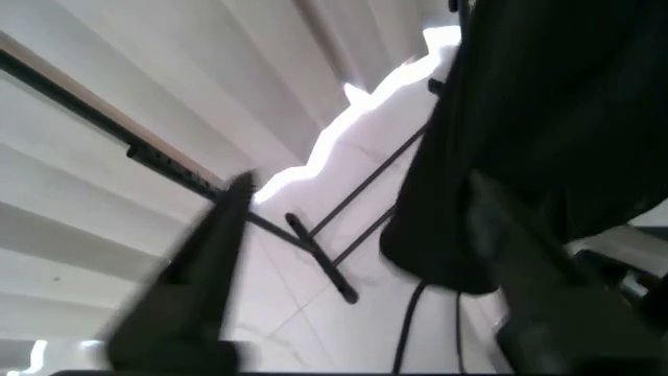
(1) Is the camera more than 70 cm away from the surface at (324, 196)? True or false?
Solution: true
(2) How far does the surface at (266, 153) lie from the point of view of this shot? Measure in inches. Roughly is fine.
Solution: 51 in
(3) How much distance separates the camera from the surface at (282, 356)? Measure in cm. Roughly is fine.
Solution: 109 cm
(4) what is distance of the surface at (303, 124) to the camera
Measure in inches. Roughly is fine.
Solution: 51 in
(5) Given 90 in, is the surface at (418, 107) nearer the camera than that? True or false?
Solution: true
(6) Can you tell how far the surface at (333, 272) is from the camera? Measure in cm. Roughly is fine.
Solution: 112 cm
